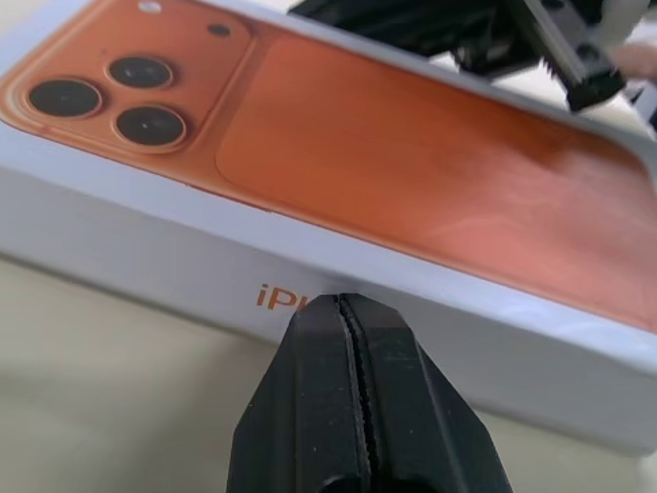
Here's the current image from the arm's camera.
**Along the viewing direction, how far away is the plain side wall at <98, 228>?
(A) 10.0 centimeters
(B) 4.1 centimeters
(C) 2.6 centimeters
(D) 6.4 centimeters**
A

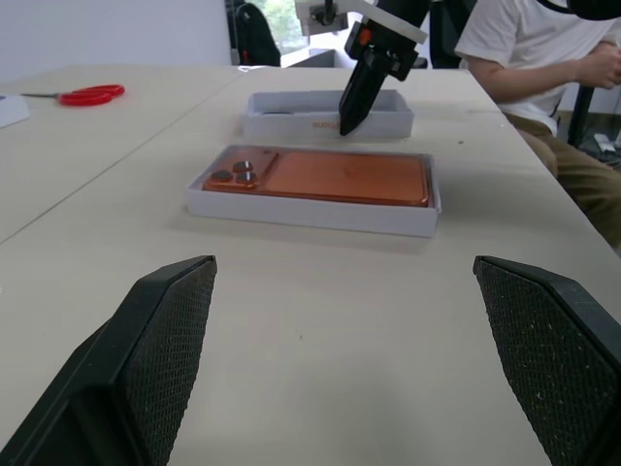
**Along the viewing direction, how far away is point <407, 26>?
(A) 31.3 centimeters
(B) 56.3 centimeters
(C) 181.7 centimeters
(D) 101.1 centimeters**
A

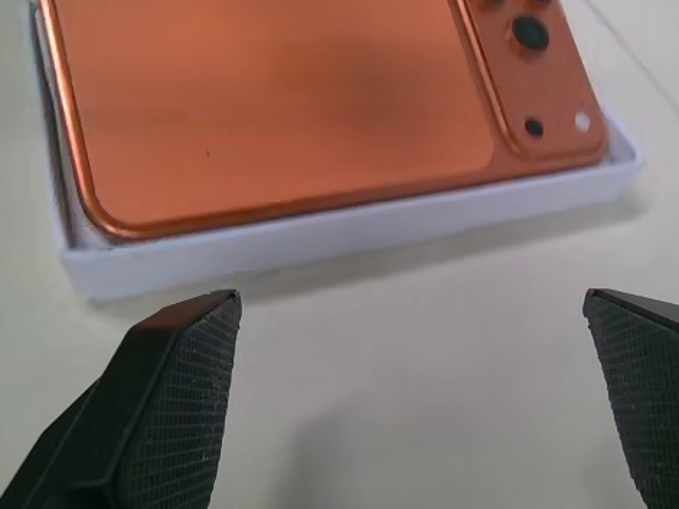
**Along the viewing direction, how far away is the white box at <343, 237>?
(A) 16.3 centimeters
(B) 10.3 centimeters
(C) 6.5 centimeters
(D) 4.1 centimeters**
A

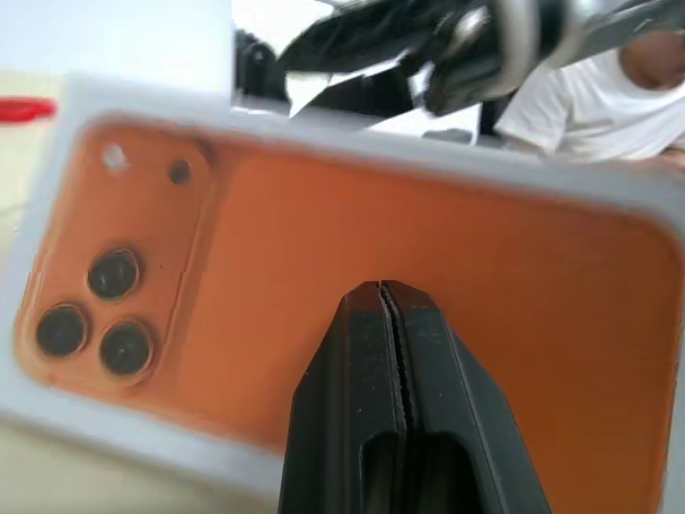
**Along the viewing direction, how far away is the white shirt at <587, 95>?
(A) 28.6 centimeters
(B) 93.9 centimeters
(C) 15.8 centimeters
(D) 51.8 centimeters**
B

